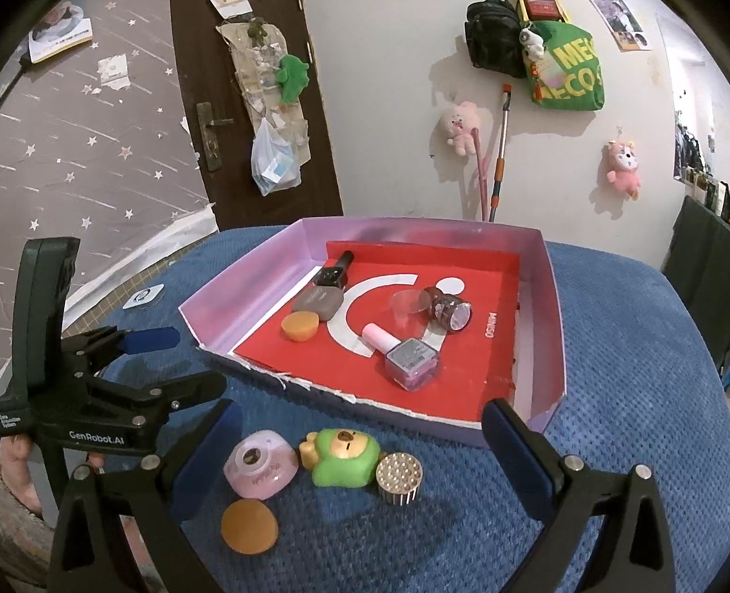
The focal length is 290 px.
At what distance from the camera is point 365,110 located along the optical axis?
1.213 metres

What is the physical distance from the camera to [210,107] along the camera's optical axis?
2.422ft

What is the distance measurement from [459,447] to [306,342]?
0.173 metres

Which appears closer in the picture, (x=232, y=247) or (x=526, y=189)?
(x=232, y=247)

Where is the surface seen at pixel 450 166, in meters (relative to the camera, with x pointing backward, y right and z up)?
(-1.218, 0.396, 0.606)

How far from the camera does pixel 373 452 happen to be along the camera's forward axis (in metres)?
0.151

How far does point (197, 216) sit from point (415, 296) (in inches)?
30.52

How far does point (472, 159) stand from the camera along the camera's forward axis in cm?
115.0

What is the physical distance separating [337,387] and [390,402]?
4.7cm

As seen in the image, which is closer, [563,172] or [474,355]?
[474,355]

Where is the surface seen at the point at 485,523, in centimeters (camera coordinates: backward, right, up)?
(-12.0, 7.1, -13.0)

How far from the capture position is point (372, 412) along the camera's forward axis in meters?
0.178

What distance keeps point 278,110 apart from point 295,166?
278 millimetres

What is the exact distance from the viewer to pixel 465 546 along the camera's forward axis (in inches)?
4.37

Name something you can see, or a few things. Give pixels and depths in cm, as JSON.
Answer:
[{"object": "pink case", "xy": [261, 470], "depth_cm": 14.9}, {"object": "bear toy", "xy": [344, 458], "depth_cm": 14.5}, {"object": "orange disc", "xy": [250, 528], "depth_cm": 12.2}, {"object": "studded tin", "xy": [399, 477], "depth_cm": 13.5}]

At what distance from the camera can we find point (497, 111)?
3.163 feet

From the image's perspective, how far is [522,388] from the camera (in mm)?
194

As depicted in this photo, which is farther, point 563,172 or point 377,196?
point 377,196
